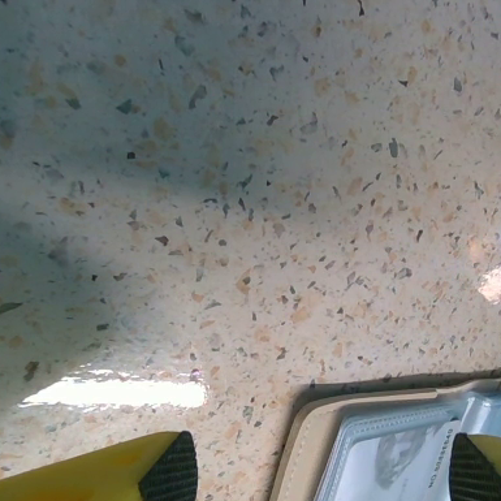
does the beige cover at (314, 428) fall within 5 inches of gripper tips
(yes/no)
yes
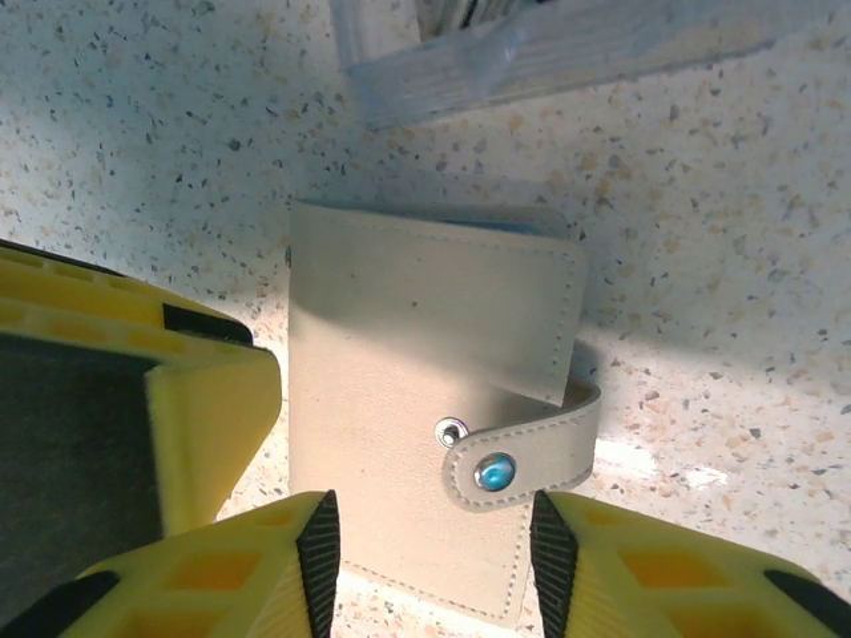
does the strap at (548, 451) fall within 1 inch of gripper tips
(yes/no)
no
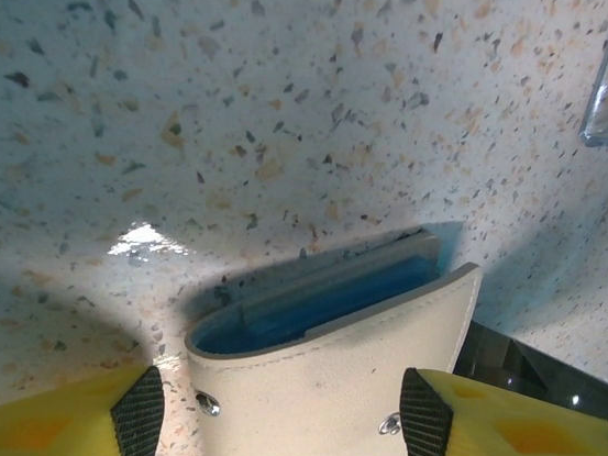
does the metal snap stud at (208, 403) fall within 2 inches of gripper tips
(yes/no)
yes
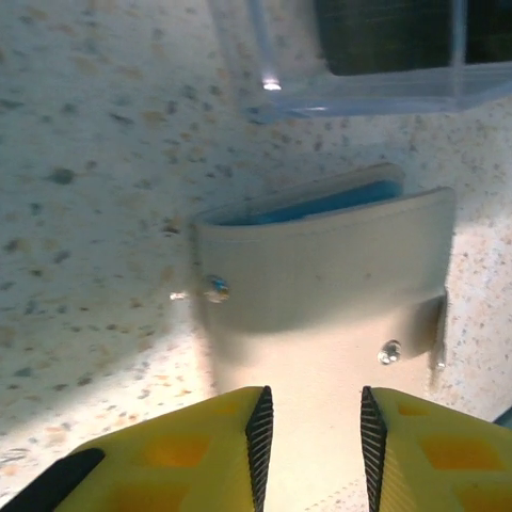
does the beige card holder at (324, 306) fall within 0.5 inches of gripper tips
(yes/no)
no
